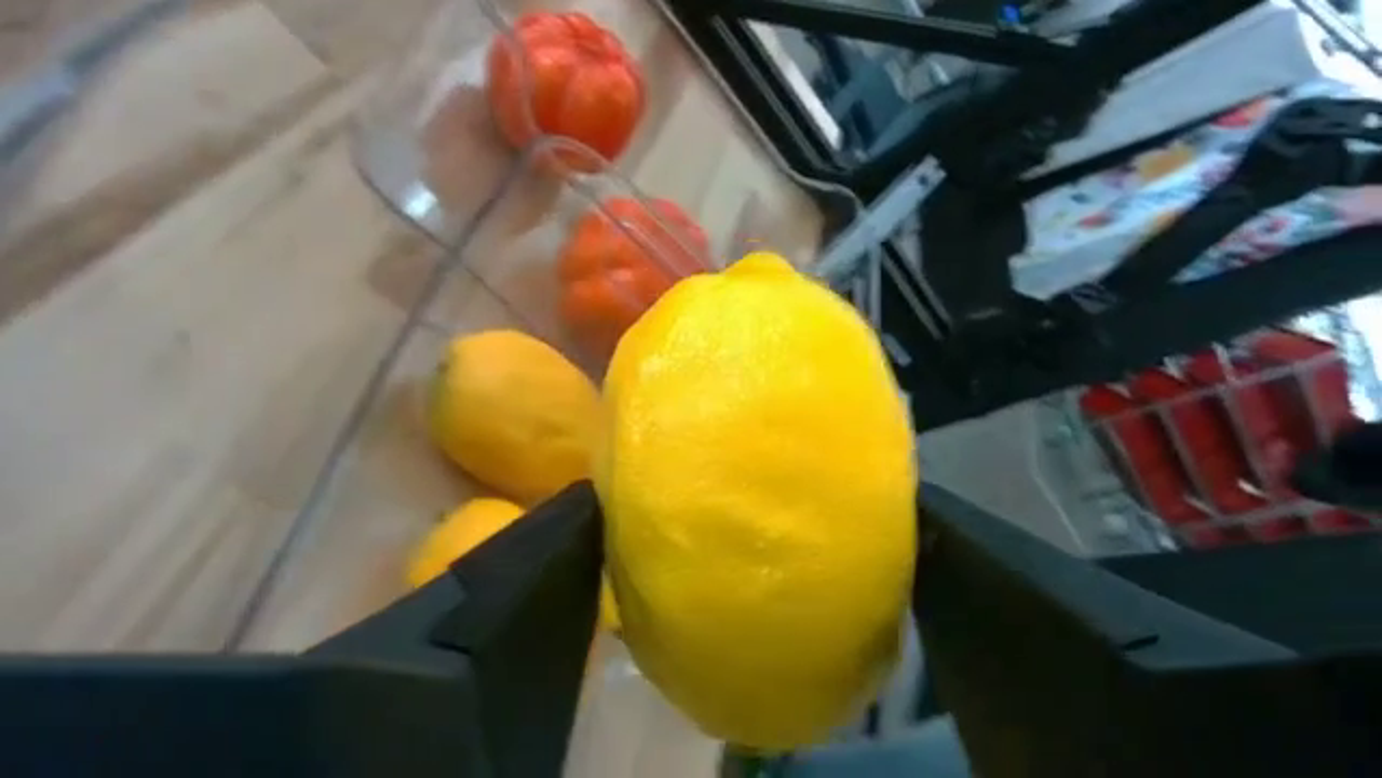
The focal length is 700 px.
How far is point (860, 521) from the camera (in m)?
0.085
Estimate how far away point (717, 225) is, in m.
0.499
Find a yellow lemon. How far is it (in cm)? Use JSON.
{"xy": [754, 498], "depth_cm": 8.4}
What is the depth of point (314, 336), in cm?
24.9
